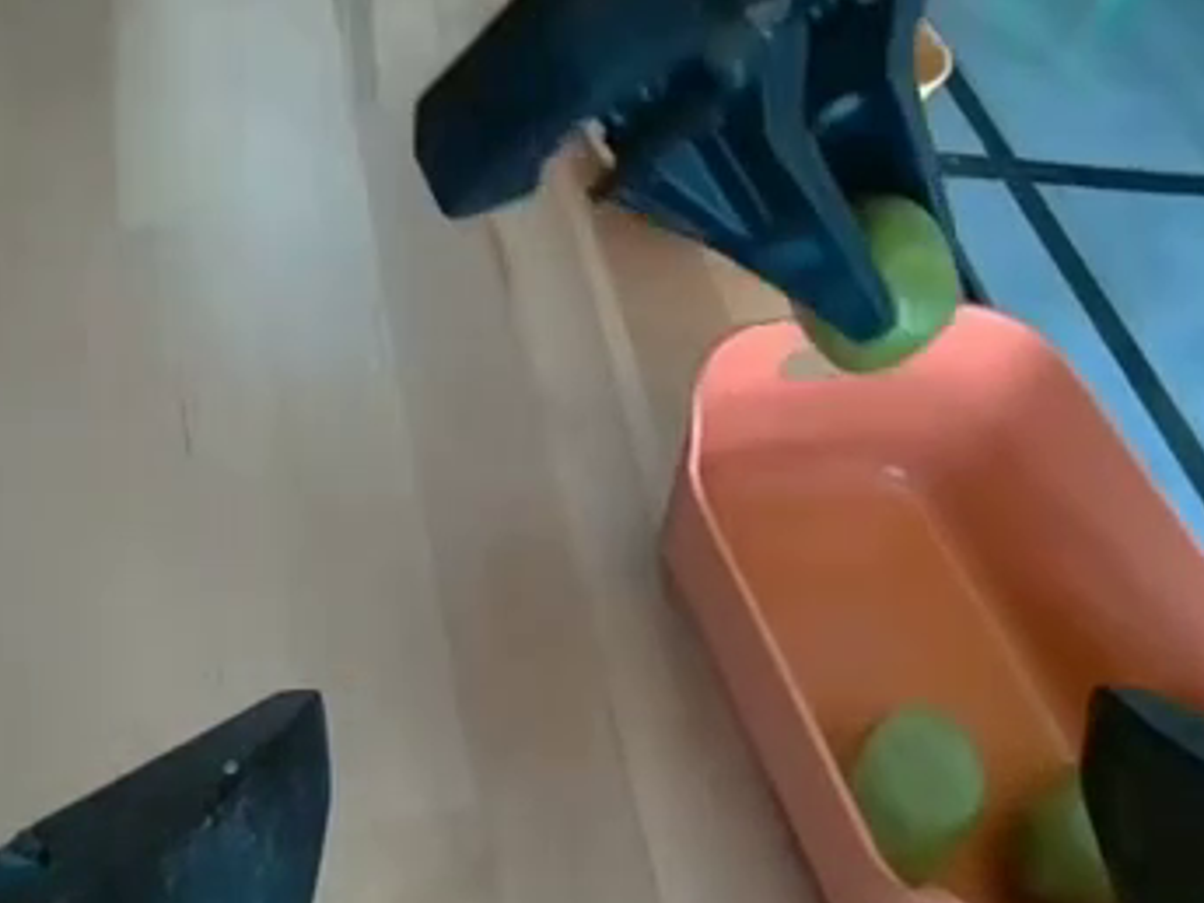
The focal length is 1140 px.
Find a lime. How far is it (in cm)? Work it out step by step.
Location: (915, 778)
Opposite edges: (867, 740), (961, 834)
Size in pixels = √((961 − 867)² + (834 − 740)²) = 133 px
Physical size ≈ 3.6 cm
Distance = focal length × physical size ÷ size in pixels = 1140 × 3.6 ÷ 133 = 30.9 cm
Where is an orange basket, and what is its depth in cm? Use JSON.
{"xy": [929, 547], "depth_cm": 42.2}
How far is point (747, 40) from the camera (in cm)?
23.4
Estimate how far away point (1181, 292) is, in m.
2.273
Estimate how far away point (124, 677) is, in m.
0.320
